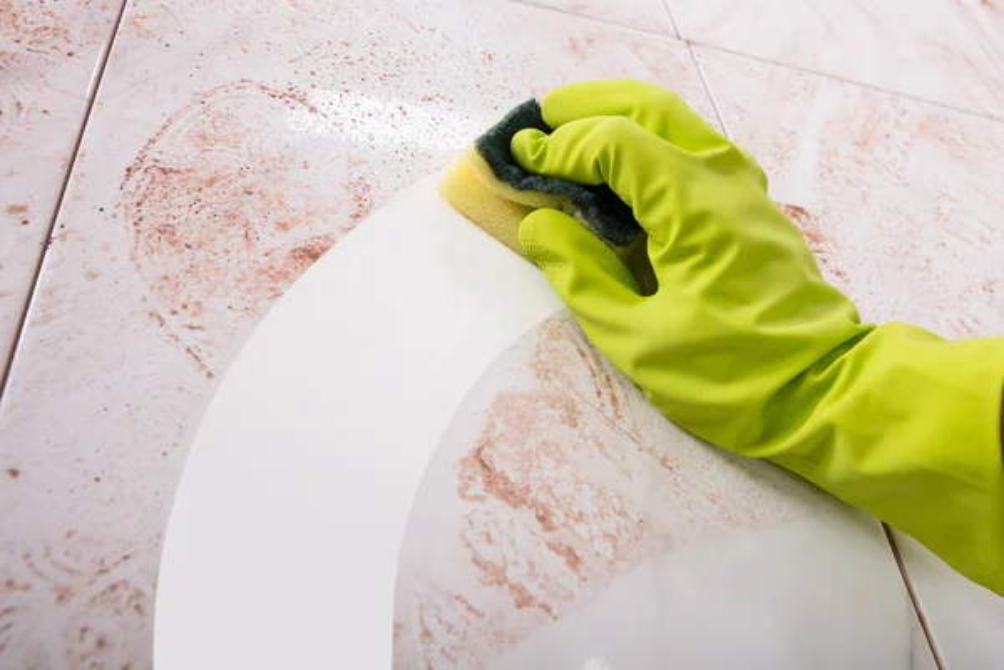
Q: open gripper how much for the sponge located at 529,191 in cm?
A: 6.3
